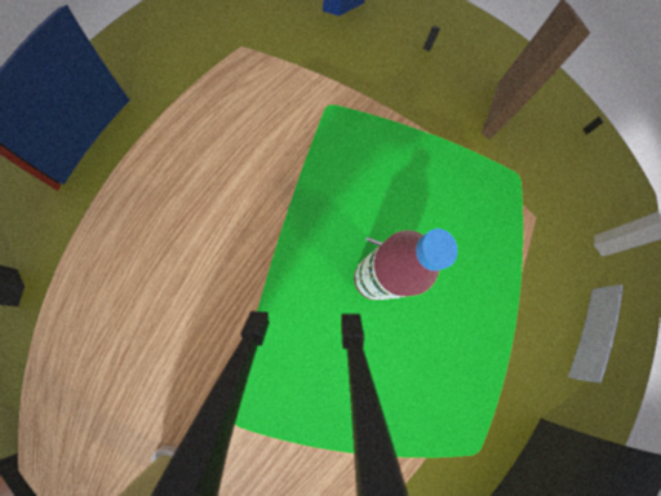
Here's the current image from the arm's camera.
(1) how far away is pixel (x=316, y=165) from pixel (x=467, y=401)
In millimetres, please.
Solution: 470
(2) how far away is pixel (x=426, y=196) from the bottle located at (x=404, y=264)
In millimetres, please.
Solution: 249
(3) how far away is pixel (x=185, y=297) from pixel (x=38, y=293)
In millimetres, please.
Solution: 2030
(4) how far away is pixel (x=314, y=176) from pixel (x=398, y=265)
In millimetres, please.
Solution: 244
(5) How far is the bottle located at (x=404, y=264) from where the picture was taken? In millimetres, please.
Solution: 211
